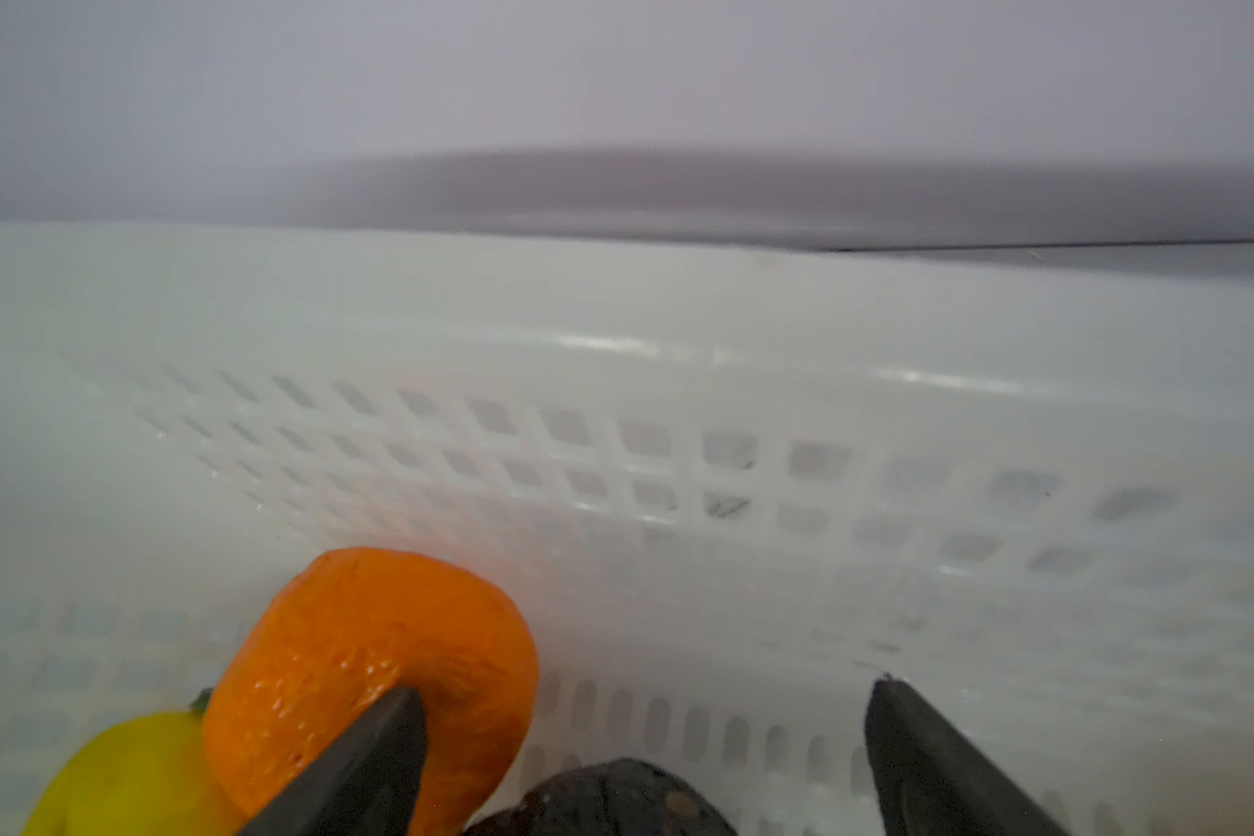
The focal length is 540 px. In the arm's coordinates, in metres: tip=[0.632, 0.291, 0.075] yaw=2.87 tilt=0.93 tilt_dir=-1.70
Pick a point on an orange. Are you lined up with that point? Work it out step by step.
Orange: at (382, 621)
Where the gripper would land if it went straight down: (667, 701)
Offset right in the picture ~ -0.044 m
Offset up in the picture ~ 0.014 m
Picture right, in the arm's axes = (cos(yaw), sin(yaw)) = (cos(2.87), sin(2.87)) = (-0.963, 0.268)
Picture up, in the arm's axes = (-sin(yaw), cos(yaw)) = (-0.268, -0.963)
Move = offset right * picture right + offset up * picture up = -0.044 * (-0.963, 0.268) + 0.014 * (-0.268, -0.963) = (0.039, -0.025) m
Goal = tip + move = (0.632, 0.291) + (0.039, -0.025) = (0.671, 0.266) m
Length of the move = sqrt(0.039**2 + (-0.025)**2) = 0.046 m
Lined up (within 0.02 m)? 0.046 >= 0.02, so no
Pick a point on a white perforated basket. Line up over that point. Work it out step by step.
White perforated basket: at (1042, 482)
Where the gripper would land if it went straight down: (667, 701)
Offset right in the picture ~ 0.055 m
Offset up in the picture ~ 0.023 m
Picture right, in the arm's axes = (cos(yaw), sin(yaw)) = (cos(2.87), sin(2.87)) = (-0.963, 0.268)
Picture up, in the arm's axes = (-sin(yaw), cos(yaw)) = (-0.268, -0.963)
Move = offset right * picture right + offset up * picture up = 0.055 * (-0.963, 0.268) + 0.023 * (-0.268, -0.963) = (-0.059, -0.007) m
Goal = tip + move = (0.632, 0.291) + (-0.059, -0.007) = (0.573, 0.284) m
Length of the move = sqrt((-0.059)**2 + (-0.007)**2) = 0.059 m
Lined up already (within 0.02 m)? 0.059 >= 0.02, so no
